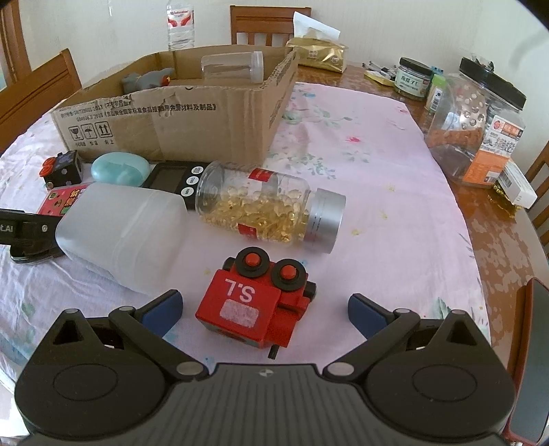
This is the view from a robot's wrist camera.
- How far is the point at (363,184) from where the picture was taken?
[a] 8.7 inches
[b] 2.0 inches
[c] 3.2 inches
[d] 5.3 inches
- a
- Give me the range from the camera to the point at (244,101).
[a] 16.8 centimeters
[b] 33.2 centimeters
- a
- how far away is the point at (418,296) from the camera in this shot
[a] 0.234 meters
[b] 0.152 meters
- b
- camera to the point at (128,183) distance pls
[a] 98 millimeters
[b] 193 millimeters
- b
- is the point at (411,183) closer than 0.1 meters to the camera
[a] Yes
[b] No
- b
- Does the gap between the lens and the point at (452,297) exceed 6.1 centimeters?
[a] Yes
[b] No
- a
